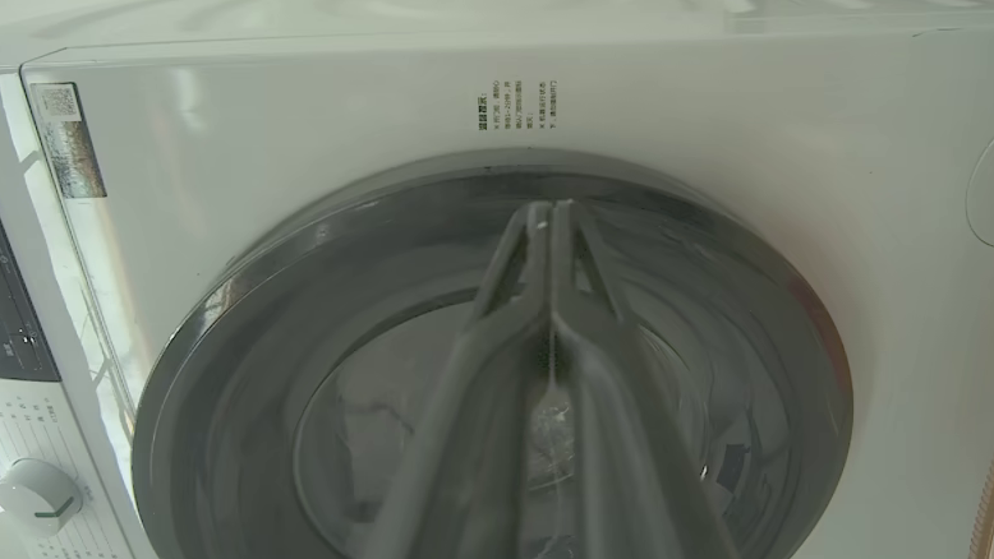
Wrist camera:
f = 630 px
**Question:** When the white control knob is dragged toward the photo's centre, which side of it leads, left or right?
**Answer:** right

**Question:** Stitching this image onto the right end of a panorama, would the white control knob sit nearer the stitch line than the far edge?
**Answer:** yes

